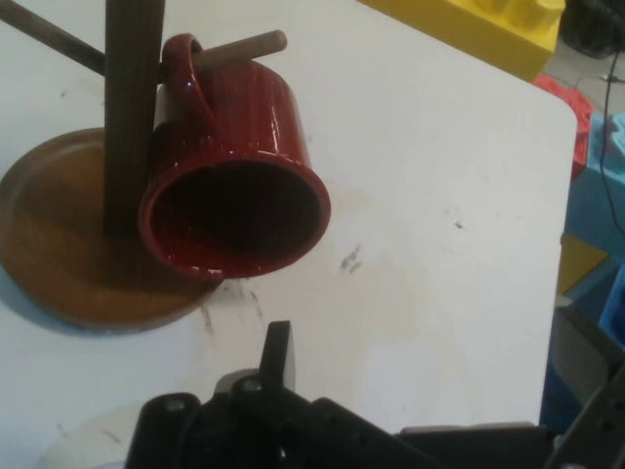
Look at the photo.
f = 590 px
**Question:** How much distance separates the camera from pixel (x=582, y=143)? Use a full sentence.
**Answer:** Along the camera's viewing axis, pixel (x=582, y=143) is 98.5 cm out.

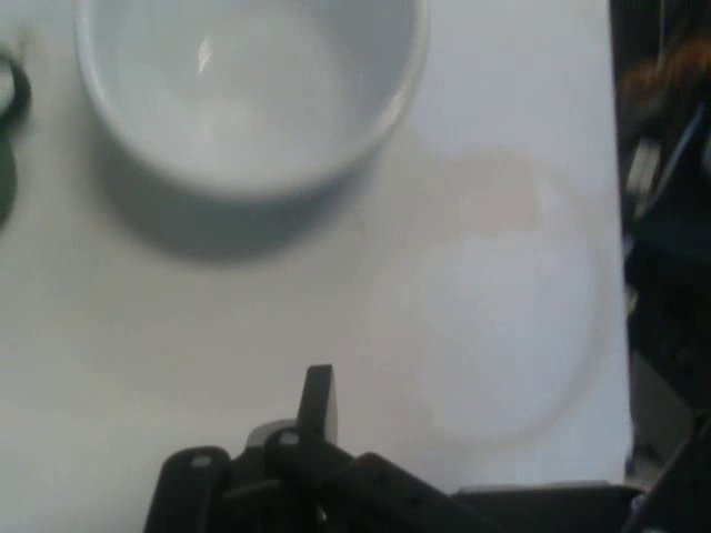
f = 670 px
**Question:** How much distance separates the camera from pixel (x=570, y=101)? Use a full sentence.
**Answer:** Along the camera's viewing axis, pixel (x=570, y=101) is 34.6 cm out.

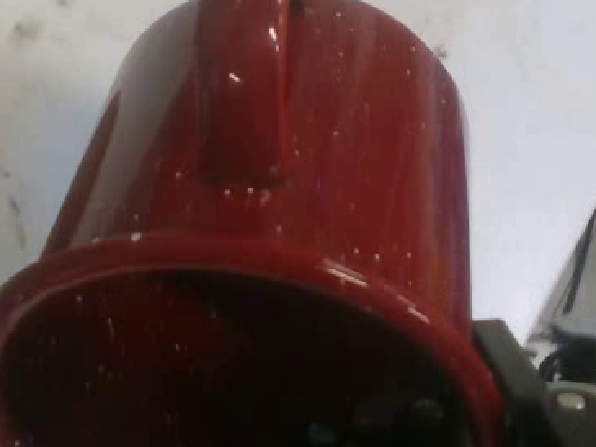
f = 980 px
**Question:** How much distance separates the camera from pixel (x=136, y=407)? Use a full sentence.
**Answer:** Along the camera's viewing axis, pixel (x=136, y=407) is 20.4 cm out.

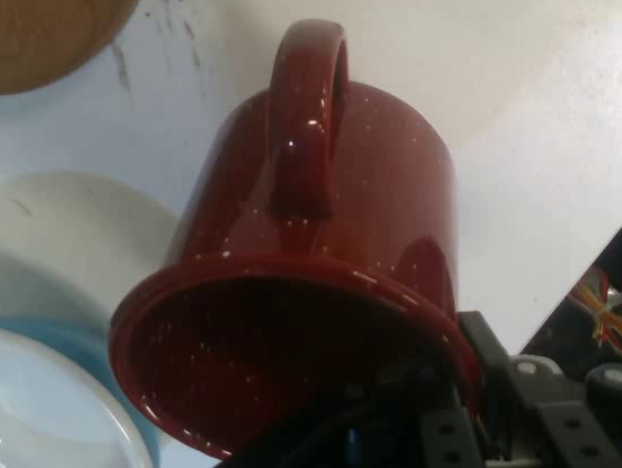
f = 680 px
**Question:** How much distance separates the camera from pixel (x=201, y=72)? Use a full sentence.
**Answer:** Along the camera's viewing axis, pixel (x=201, y=72) is 30.4 cm out.

